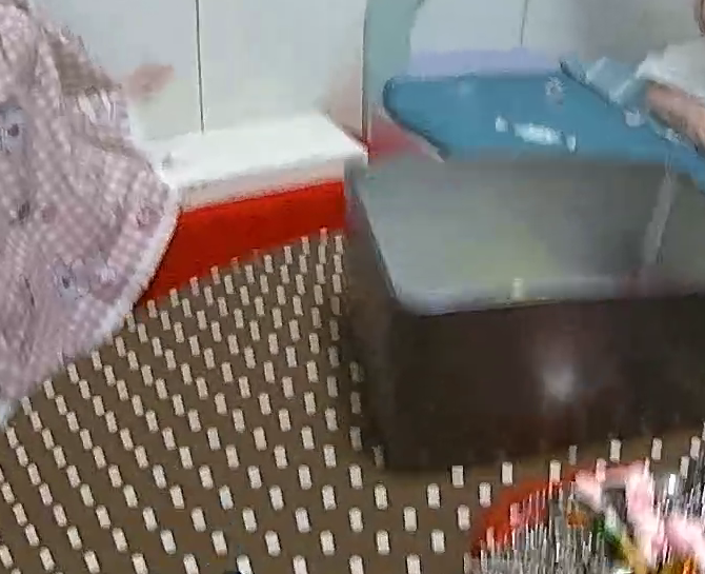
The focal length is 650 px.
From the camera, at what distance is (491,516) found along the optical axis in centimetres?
18.5

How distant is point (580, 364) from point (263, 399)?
0.111 metres

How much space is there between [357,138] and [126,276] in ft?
2.278

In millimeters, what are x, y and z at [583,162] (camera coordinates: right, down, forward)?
(91, -53, 248)

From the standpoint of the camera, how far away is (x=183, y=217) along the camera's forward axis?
3.731 feet

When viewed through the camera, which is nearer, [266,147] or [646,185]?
[646,185]

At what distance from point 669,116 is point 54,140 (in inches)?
48.78

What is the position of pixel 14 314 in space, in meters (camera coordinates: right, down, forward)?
(-0.464, 0.017, 0.803)

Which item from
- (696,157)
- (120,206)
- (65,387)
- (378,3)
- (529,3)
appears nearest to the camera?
(65,387)

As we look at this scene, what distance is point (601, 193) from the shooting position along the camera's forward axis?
25.8 cm

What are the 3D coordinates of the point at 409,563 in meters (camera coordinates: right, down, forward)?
(0.016, 0.079, 0.172)

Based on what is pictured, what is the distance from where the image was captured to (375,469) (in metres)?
0.203

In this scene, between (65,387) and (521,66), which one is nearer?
(65,387)

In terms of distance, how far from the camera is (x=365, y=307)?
21.0 centimetres

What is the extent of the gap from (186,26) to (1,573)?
1304 mm

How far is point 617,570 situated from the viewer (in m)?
0.158

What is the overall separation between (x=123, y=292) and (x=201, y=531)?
0.965 metres

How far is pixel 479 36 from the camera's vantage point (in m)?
1.508

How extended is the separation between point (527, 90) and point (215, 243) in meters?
0.838

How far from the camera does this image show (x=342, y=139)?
4.273 feet

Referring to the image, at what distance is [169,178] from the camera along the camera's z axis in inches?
46.50

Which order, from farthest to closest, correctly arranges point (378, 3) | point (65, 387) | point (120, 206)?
point (378, 3), point (120, 206), point (65, 387)

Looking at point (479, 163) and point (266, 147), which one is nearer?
point (479, 163)
